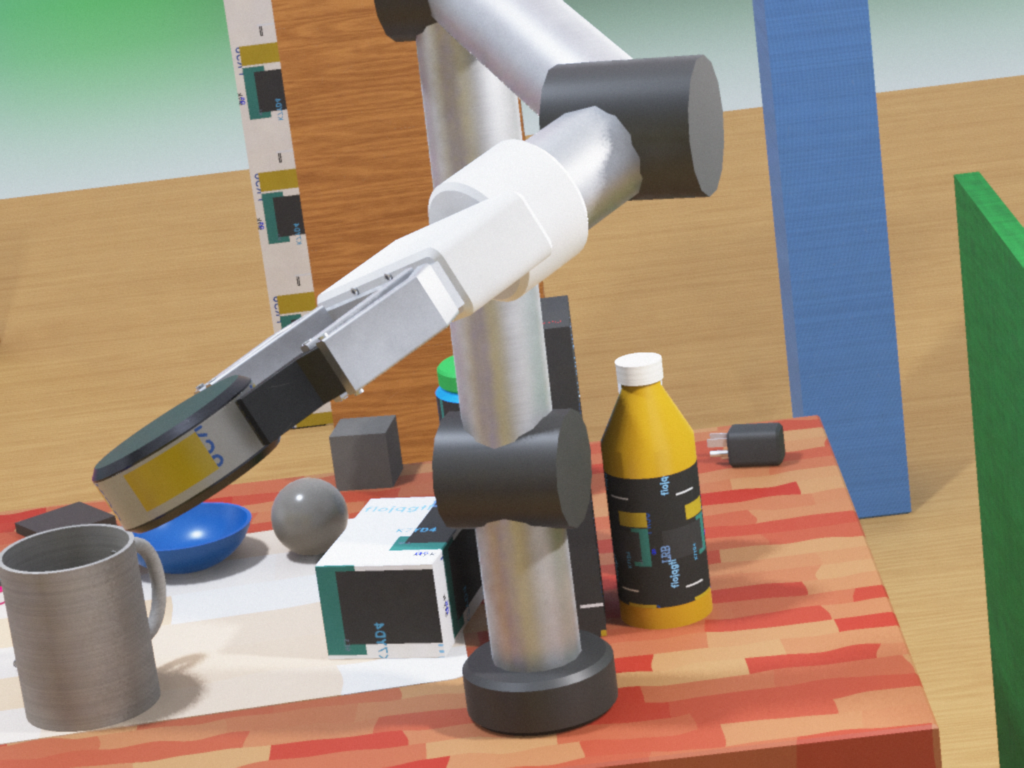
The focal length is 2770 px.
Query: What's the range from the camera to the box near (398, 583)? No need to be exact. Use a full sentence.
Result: The photo places the box near (398, 583) at a depth of 6 feet.
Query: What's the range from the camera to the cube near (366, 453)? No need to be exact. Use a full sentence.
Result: The photo places the cube near (366, 453) at a depth of 7 feet.
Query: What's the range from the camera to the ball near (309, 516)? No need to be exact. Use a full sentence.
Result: The photo places the ball near (309, 516) at a depth of 7 feet.
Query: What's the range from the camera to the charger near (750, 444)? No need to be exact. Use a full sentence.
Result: The photo places the charger near (750, 444) at a depth of 7 feet.
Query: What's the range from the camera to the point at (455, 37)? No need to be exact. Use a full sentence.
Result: The photo places the point at (455, 37) at a depth of 5 feet.
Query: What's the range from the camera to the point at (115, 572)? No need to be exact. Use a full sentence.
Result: The photo places the point at (115, 572) at a depth of 6 feet.
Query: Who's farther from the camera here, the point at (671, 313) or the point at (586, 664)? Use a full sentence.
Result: Of the point at (671, 313) and the point at (586, 664), the more distant from the viewpoint is the point at (671, 313).
